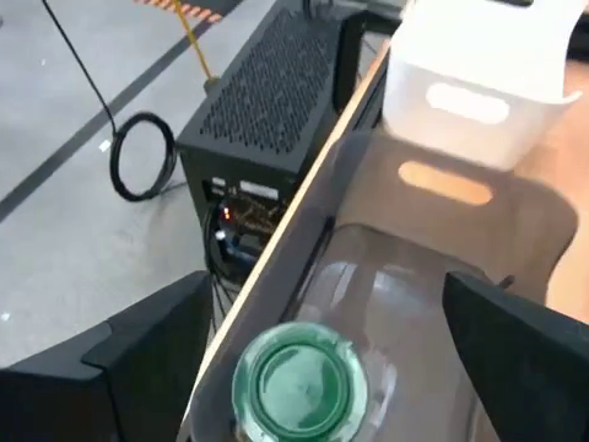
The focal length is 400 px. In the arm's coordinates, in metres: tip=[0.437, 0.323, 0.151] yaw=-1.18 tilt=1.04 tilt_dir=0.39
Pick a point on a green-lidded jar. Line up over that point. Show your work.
Green-lidded jar: at (301, 381)
Where the gripper would land: (322, 340)
Offset right in the picture ≈ -0.007 m
Offset up in the picture ≈ -0.013 m
Picture right, in the arm's axes = (cos(yaw), sin(yaw)) = (cos(-1.18), sin(-1.18)) = (0.381, -0.925)
Picture up, in the arm's axes = (-sin(yaw), cos(yaw)) = (0.925, 0.381)
Move = offset right · picture right + offset up · picture up = -0.007 · (0.381, -0.925) + (-0.013) · (0.925, 0.381) = (-0.015, 0.002) m
Target = tip + move = (0.437, 0.323) + (-0.015, 0.002) = (0.422, 0.325) m
Distance to move = √((-0.015)² + 0.002²) = 0.015 m
Lined up to begin with (within 0.02 m)? 0.015 < 0.02, so yes
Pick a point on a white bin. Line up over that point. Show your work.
White bin: at (475, 100)
Where the gripper would land: (322, 340)
Offset right in the picture ≈ 0.122 m
Offset up in the picture ≈ 0.194 m
Picture right, in the arm's axes = (cos(yaw), sin(yaw)) = (cos(-1.18), sin(-1.18)) = (0.381, -0.925)
Picture up, in the arm's axes = (-sin(yaw), cos(yaw)) = (0.925, 0.381)
Move = offset right · picture right + offset up · picture up = 0.122 · (0.381, -0.925) + 0.194 · (0.925, 0.381) = (0.226, -0.039) m
Target = tip + move = (0.437, 0.323) + (0.226, -0.039) = (0.663, 0.284) m
Distance to move = √(0.226² + (-0.039)²) = 0.229 m
Lined up to begin with (within 0.02 m)? 0.229 ≥ 0.02, so no
